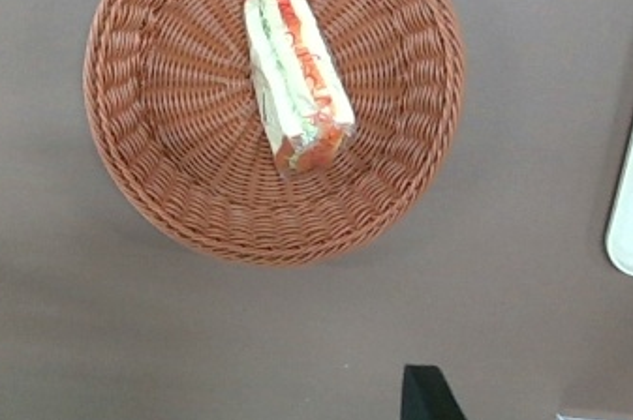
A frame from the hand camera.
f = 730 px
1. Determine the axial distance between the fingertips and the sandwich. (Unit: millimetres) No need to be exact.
about 360mm
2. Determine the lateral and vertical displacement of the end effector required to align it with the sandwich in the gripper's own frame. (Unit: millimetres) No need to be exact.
right: 48mm, then up: 39mm
